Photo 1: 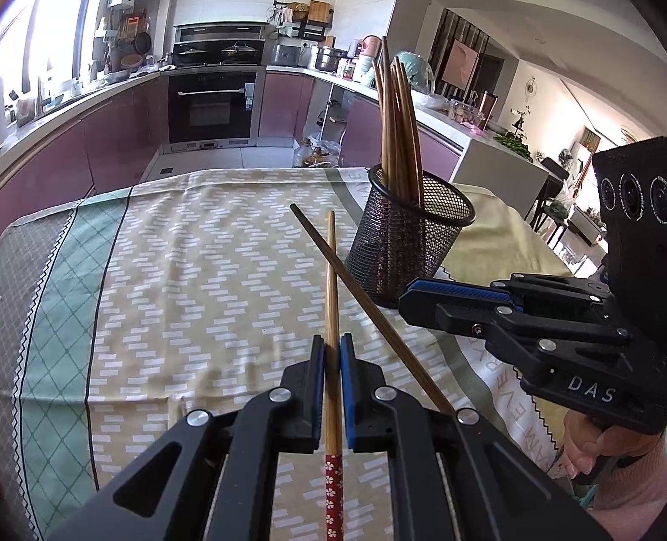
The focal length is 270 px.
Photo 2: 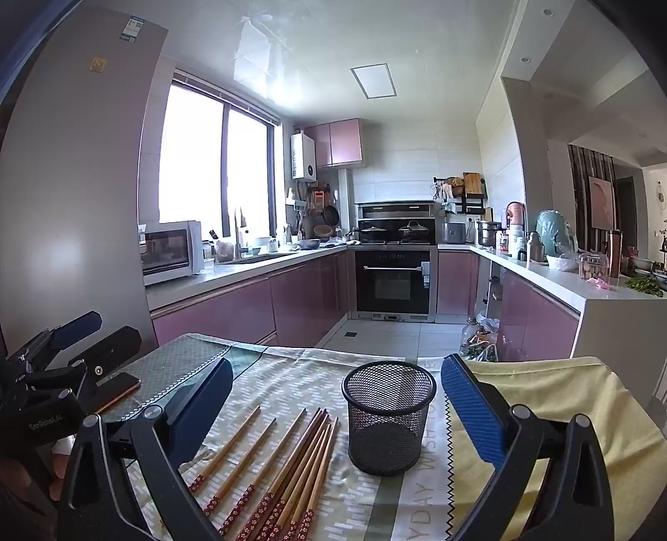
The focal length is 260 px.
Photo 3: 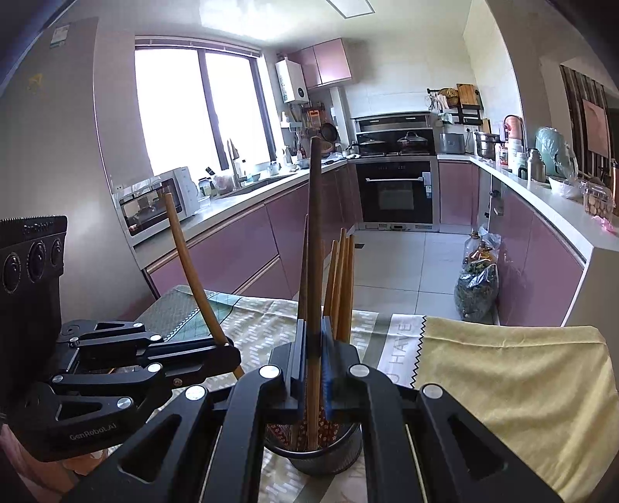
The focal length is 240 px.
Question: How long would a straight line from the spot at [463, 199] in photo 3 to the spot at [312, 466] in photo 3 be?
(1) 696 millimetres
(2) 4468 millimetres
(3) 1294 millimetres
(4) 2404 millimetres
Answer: (4) 2404 millimetres

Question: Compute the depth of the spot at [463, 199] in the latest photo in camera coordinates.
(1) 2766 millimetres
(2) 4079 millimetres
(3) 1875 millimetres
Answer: (3) 1875 millimetres

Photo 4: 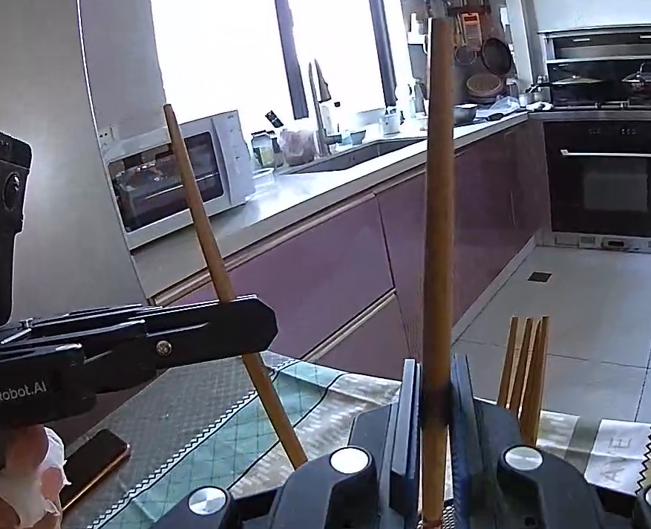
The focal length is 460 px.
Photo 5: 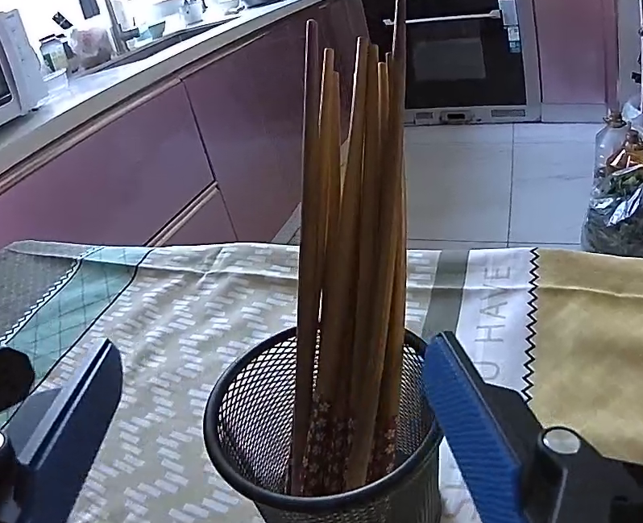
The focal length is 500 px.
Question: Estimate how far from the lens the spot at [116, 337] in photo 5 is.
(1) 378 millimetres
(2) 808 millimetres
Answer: (1) 378 millimetres

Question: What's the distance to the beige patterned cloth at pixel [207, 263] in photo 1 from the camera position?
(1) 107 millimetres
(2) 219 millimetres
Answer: (2) 219 millimetres

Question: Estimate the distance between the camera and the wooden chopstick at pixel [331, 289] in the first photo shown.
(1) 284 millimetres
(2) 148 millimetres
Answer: (2) 148 millimetres

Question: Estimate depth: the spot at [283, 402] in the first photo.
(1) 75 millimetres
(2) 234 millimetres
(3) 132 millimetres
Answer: (1) 75 millimetres

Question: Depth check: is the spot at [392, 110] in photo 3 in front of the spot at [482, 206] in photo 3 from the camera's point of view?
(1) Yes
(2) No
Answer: (2) No

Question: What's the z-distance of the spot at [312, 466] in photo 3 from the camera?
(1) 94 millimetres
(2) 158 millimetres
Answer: (2) 158 millimetres

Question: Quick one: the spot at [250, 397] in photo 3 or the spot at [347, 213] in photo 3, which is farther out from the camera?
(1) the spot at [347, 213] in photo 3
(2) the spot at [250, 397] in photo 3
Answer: (1) the spot at [347, 213] in photo 3

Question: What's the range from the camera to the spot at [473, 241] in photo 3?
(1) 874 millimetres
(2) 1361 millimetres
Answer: (2) 1361 millimetres

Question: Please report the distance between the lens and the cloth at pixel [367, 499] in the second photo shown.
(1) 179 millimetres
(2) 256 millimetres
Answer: (1) 179 millimetres

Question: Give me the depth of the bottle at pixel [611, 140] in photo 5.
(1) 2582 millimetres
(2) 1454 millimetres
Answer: (2) 1454 millimetres

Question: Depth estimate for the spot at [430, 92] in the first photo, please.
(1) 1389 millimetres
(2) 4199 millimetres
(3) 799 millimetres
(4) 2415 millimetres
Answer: (1) 1389 millimetres

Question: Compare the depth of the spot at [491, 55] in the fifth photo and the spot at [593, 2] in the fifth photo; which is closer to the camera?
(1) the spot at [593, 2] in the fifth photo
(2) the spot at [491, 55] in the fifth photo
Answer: (1) the spot at [593, 2] in the fifth photo

